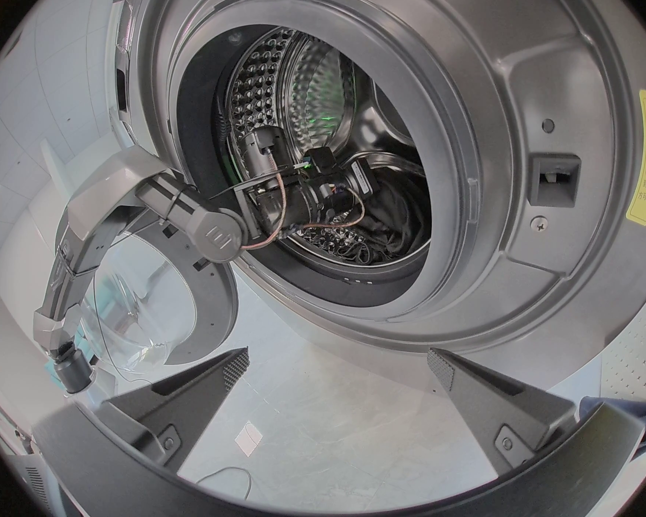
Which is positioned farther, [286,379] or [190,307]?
[286,379]

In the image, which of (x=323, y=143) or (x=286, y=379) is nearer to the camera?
(x=323, y=143)

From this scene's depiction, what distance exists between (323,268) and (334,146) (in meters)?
0.27

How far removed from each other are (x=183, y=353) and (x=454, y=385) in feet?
1.65

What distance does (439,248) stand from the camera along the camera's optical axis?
0.09 metres

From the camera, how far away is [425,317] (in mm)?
153

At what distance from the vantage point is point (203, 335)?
14.51 inches

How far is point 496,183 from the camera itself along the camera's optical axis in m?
0.06

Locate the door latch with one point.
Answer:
(553, 181)

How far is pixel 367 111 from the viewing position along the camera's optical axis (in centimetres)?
28.8

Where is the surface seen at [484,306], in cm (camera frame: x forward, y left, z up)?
(10.3, -11.0, -3.4)

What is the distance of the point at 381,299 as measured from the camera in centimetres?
20.3

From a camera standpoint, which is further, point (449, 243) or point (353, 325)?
point (353, 325)

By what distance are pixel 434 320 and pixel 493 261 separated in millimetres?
87

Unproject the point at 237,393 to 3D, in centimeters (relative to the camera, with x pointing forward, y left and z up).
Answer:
(55.3, 30.1, -47.0)

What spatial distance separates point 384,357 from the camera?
0.27 meters

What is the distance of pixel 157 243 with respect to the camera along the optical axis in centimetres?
26.2

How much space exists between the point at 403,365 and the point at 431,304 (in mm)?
191
